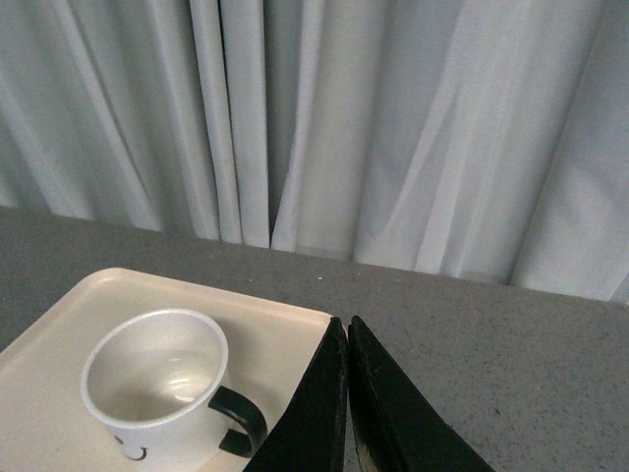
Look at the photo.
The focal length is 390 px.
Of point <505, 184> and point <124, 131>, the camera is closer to point <505, 184>.
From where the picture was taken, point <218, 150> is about forty-three centimetres away.
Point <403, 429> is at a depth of six centimetres.
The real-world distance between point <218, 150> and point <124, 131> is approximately twelve centimetres.
